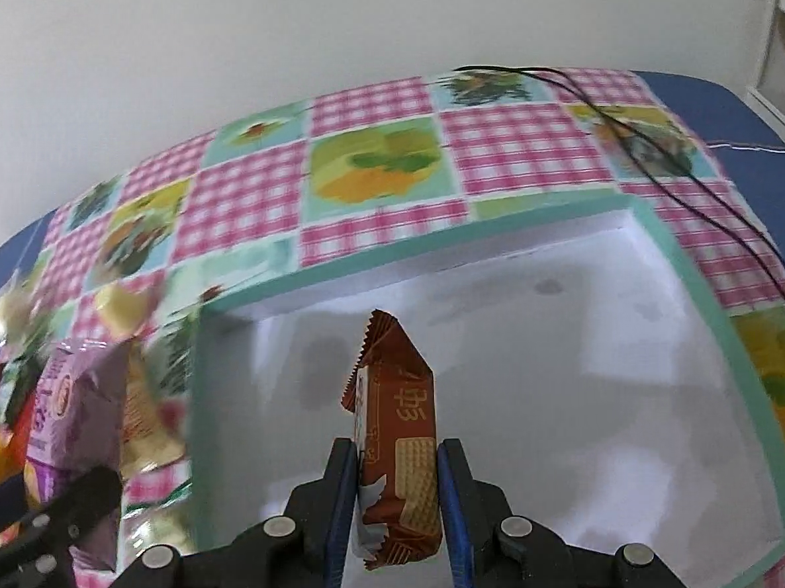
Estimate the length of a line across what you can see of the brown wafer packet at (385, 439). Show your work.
Physical span ≈ 2.3 cm
Edge pixels: (355, 441), (436, 436)
Apparent span = √((436 − 355)² + (441 − 436)²) = 81 px
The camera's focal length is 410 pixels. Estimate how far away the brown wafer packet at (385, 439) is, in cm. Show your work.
Distance = focal length × physical span ÷ apparent span = 410 × 2.3 ÷ 81 = 11.6 cm
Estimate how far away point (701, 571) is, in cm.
13.4
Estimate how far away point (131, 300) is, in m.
0.27
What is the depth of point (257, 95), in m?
0.38
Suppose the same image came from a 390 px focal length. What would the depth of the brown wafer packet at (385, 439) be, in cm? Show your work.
Distance = focal length × physical span ÷ apparent span = 390 × 2.3 ÷ 81 = 11.1 cm
